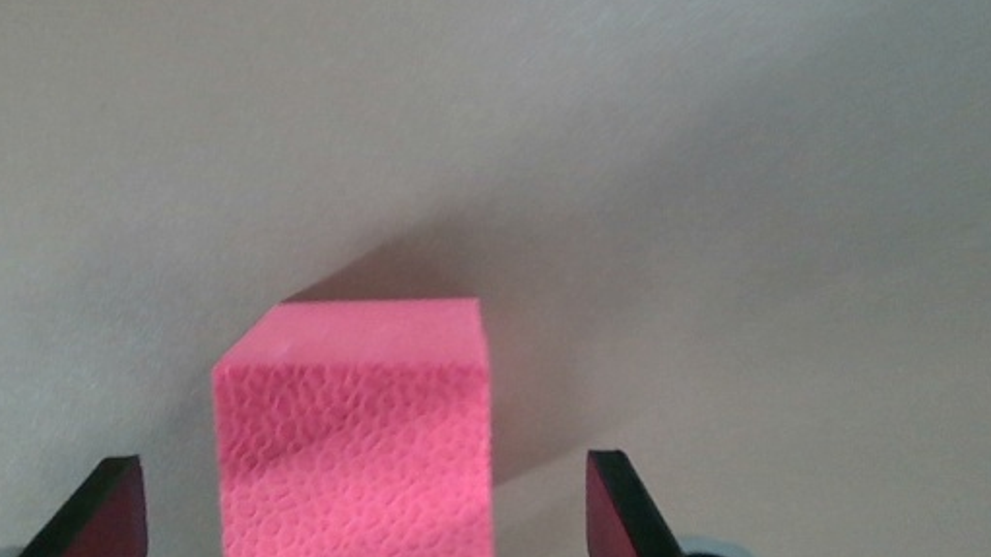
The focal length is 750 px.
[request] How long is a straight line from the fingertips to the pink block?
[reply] Approx. 1.5 cm.
